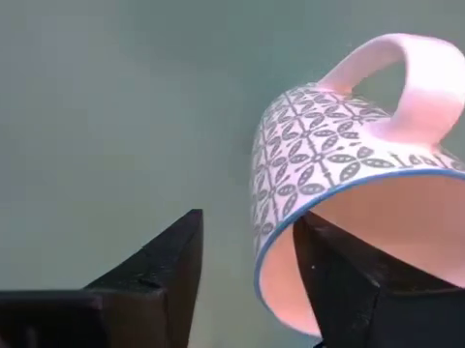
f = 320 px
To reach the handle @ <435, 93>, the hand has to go right.
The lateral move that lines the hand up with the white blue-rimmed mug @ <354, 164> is 2.4 cm right.
